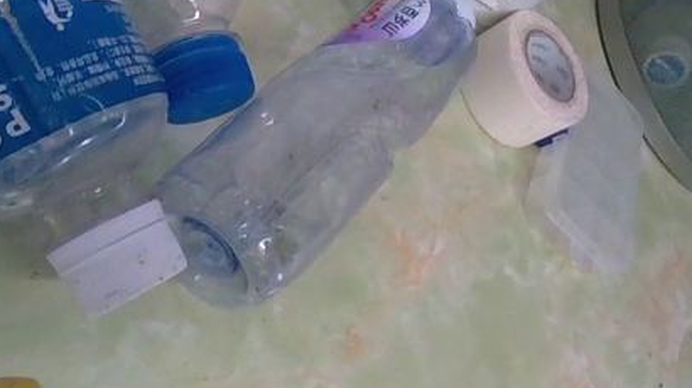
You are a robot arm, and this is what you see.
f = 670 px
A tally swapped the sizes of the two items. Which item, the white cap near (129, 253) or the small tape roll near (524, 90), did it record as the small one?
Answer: The small tape roll.
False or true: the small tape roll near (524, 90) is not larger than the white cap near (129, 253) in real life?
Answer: False.
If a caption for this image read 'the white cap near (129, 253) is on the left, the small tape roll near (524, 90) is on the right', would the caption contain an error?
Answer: No.
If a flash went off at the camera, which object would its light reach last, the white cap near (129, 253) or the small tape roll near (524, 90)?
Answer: The small tape roll.
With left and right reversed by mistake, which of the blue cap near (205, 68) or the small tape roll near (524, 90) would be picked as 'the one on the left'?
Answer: The small tape roll.
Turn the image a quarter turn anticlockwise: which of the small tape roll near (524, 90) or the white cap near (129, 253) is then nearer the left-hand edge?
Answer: The small tape roll.
